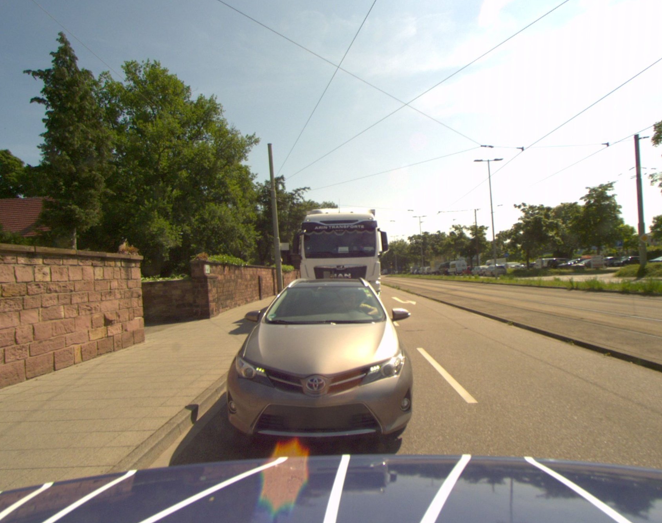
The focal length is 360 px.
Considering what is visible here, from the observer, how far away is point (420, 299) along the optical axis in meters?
19.9

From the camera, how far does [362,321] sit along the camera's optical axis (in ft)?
15.9

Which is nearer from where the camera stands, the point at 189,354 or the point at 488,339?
the point at 189,354

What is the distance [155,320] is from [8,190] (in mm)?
61627

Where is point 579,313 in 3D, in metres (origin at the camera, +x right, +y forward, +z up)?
(7.80, 10.73, -1.62)

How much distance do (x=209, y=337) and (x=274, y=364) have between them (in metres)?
6.97

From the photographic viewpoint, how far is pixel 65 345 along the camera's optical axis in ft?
19.8

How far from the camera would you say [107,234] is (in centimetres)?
3274

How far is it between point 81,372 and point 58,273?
67.5 inches

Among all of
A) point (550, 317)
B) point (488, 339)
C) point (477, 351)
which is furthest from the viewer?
point (550, 317)

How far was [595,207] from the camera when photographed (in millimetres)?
39768

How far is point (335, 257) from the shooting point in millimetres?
10745

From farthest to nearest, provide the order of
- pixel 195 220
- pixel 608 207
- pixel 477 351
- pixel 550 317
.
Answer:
1. pixel 608 207
2. pixel 195 220
3. pixel 550 317
4. pixel 477 351

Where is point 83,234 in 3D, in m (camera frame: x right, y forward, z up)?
(-9.72, 14.63, 1.04)

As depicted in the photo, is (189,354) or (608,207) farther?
(608,207)

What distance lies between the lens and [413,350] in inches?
282

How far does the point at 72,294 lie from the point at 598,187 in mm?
48844

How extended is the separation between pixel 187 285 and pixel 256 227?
85.2 ft

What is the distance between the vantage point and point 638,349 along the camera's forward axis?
6.12 meters

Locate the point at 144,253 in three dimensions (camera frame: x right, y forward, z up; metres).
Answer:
(-21.79, 43.12, 0.85)

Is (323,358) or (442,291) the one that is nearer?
(323,358)

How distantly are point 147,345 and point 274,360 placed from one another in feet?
22.0

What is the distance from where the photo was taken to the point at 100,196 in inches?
603
